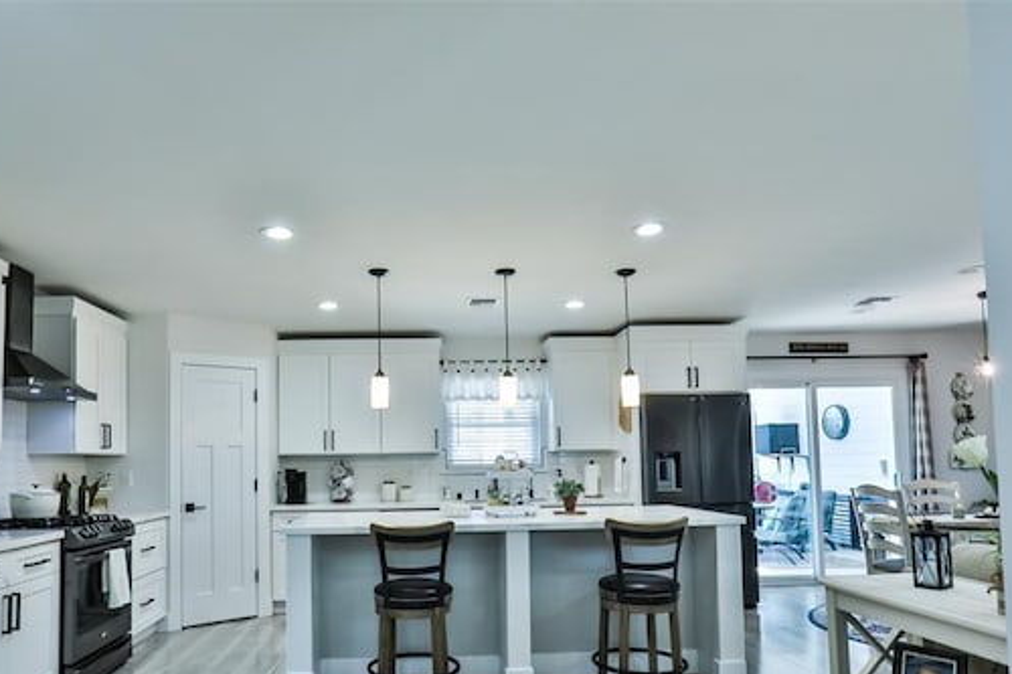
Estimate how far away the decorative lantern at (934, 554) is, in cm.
193.0
